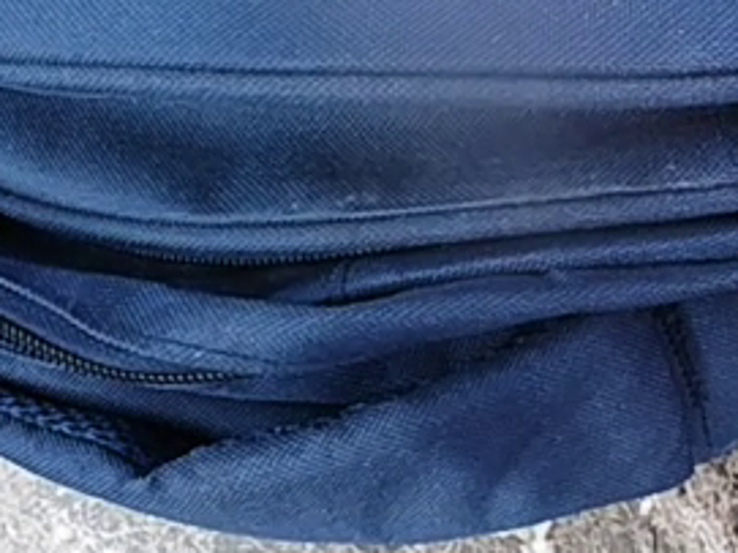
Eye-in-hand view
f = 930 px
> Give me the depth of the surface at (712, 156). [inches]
~5.6 inches
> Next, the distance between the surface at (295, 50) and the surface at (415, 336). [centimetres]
~4.9 centimetres
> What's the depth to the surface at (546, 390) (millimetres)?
~158 millimetres
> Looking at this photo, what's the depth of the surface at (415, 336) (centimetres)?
~14.7 centimetres
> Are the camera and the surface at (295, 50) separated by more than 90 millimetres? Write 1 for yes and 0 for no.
1
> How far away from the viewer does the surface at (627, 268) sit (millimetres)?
~150 millimetres
